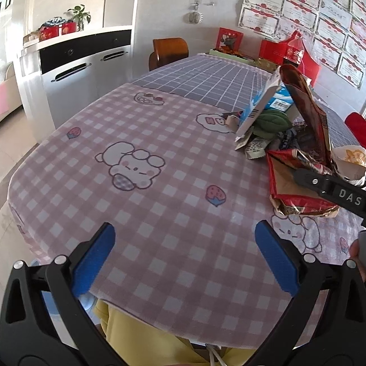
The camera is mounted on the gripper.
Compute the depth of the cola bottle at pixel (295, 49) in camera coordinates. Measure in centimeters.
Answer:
roughly 57.8cm
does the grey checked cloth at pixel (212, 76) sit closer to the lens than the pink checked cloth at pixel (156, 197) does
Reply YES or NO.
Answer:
NO
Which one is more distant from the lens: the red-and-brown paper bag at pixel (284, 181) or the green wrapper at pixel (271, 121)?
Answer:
the green wrapper
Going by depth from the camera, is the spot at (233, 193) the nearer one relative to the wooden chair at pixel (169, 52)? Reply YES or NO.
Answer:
YES
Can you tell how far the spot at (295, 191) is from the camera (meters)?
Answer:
roughly 0.165m
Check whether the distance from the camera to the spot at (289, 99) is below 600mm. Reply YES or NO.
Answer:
YES
